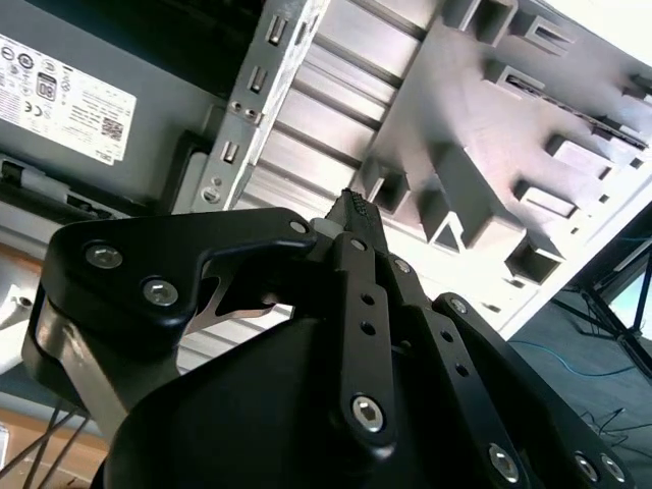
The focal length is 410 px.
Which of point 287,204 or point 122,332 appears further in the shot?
point 287,204

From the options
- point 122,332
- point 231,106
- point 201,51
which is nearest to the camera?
point 122,332

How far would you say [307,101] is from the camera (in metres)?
0.349

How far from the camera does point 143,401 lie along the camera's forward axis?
6.0 cm

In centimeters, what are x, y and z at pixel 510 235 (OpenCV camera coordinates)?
(11.3, -0.3, 24.3)

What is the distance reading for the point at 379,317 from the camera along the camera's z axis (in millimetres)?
91

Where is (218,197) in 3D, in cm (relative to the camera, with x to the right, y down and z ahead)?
(-5.5, -2.3, 21.1)

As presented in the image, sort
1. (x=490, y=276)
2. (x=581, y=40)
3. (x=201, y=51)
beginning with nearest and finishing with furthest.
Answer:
(x=201, y=51)
(x=581, y=40)
(x=490, y=276)

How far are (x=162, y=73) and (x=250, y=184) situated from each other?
201 millimetres

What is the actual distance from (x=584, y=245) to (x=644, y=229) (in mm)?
1074

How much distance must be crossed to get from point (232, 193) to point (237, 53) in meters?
0.143

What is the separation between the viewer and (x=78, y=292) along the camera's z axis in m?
0.071

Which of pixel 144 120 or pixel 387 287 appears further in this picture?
pixel 144 120

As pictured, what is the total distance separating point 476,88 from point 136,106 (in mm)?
262

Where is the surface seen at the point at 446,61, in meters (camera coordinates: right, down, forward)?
(0.098, -0.144, 0.321)

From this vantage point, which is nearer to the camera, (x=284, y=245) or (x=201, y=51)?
(x=284, y=245)

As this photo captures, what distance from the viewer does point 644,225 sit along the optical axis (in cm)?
122.7

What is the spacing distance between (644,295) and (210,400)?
55.84 inches

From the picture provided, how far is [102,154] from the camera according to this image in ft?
0.705

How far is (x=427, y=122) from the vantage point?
0.347 metres

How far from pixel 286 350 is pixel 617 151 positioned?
39.3cm

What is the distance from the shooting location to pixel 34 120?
0.679 feet

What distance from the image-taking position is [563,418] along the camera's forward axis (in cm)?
8.9
